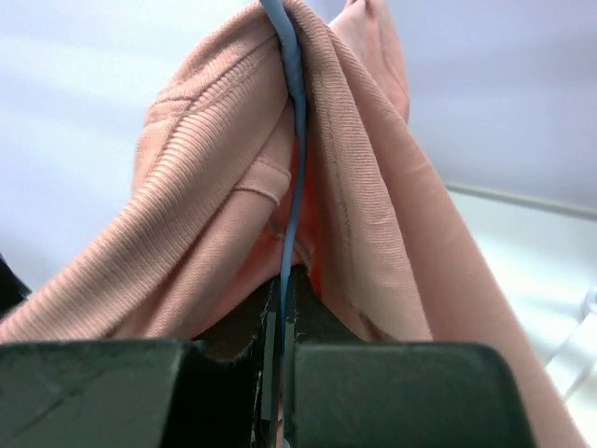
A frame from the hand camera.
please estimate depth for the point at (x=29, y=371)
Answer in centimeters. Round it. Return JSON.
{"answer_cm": 3}
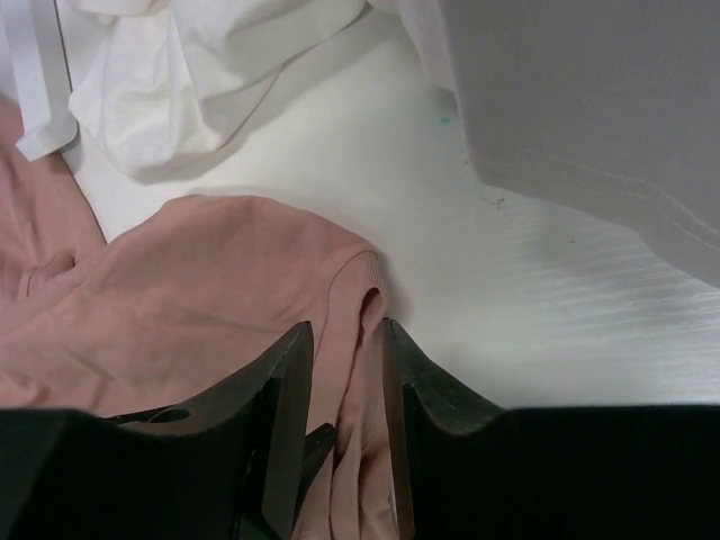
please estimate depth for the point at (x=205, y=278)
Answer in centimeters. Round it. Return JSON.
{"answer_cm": 24}
